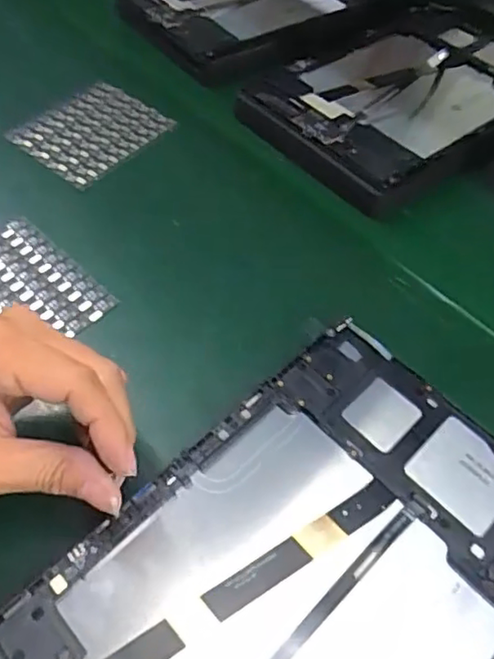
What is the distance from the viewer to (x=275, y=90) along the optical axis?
0.449 meters

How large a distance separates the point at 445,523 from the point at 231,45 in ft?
1.306

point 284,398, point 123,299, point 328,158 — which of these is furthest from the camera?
point 328,158

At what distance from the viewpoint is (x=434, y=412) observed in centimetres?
30.3

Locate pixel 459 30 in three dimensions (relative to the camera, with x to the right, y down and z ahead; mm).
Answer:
(188, -264, 513)

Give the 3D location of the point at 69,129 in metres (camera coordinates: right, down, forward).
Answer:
(-0.132, -0.150, 0.431)

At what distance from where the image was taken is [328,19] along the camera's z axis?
0.521m

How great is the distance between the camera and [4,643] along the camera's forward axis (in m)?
0.242

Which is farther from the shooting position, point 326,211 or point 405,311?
point 326,211

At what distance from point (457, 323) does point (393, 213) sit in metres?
0.095

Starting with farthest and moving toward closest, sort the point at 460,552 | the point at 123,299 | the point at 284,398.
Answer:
the point at 123,299, the point at 284,398, the point at 460,552

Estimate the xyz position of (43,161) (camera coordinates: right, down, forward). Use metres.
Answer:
(-0.146, -0.121, 0.415)

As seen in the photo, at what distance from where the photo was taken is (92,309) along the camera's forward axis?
34.6cm

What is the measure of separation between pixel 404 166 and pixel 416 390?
0.551ft

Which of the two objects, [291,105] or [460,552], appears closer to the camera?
[460,552]

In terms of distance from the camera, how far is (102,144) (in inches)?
16.65

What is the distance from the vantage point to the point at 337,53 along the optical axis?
1.558ft

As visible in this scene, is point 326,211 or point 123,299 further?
point 326,211

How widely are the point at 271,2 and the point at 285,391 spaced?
0.399 meters

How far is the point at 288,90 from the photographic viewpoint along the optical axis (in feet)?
1.474

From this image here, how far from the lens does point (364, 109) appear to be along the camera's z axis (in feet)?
1.405

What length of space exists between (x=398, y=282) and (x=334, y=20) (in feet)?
0.963

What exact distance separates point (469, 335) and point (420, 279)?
0.148 ft
